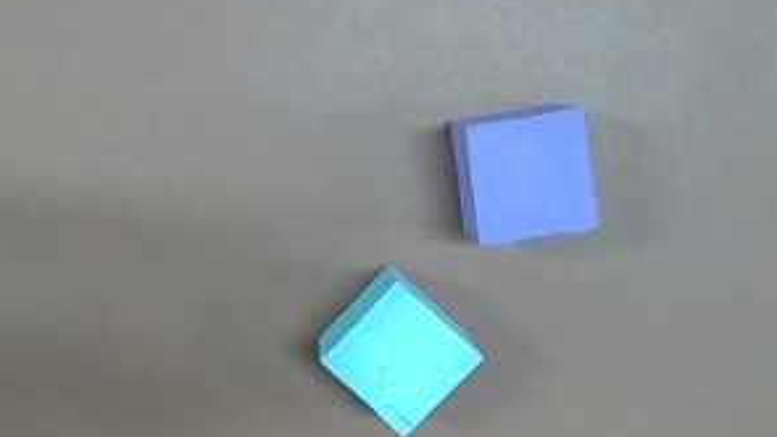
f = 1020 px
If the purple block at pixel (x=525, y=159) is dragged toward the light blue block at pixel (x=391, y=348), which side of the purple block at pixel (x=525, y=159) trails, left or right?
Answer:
right
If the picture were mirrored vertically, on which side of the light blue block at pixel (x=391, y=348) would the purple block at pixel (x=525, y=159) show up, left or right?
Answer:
right
